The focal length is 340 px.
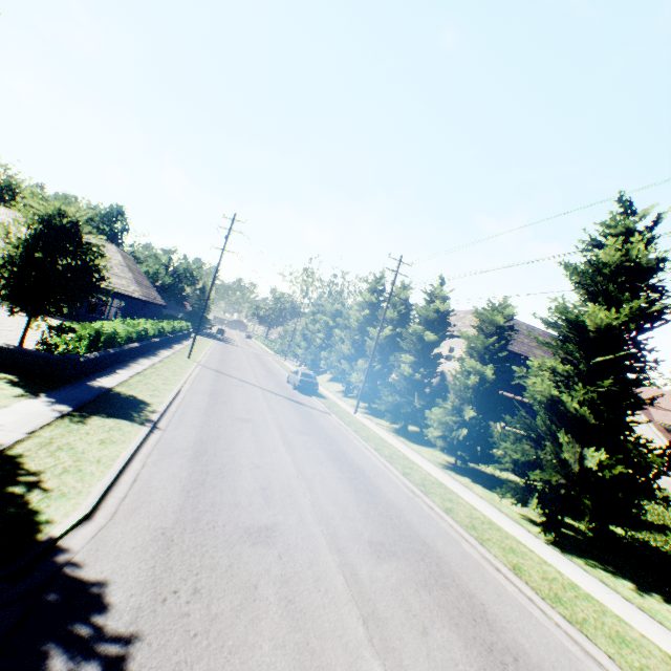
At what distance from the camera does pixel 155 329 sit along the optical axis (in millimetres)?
26531

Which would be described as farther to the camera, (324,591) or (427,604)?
(427,604)

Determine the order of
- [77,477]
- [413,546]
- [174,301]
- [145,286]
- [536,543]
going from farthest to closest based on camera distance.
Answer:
[174,301], [145,286], [536,543], [413,546], [77,477]

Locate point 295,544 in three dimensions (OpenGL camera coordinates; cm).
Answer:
(-79, -409, -655)

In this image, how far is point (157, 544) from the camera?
5426mm

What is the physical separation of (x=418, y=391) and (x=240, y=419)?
511 inches

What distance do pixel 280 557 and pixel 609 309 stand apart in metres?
13.1

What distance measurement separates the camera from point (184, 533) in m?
5.92

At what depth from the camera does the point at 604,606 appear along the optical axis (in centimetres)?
757

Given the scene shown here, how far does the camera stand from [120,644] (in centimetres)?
373

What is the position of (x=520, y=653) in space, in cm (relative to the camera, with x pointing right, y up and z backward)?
(302, -519, -548)

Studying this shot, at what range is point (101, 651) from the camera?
360cm

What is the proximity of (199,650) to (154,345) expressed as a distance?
2504 centimetres

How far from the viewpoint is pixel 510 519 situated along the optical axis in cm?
1151

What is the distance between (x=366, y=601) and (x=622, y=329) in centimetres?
1161

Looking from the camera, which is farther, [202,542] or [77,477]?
[77,477]

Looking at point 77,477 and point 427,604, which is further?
point 77,477

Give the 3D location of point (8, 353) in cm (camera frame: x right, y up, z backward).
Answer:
(-1121, -63, -1152)

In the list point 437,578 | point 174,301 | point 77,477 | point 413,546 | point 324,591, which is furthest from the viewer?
point 174,301

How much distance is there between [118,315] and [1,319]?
20.5 metres

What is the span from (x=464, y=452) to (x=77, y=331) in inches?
679

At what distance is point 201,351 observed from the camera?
33.6m

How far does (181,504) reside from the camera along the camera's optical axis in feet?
22.2
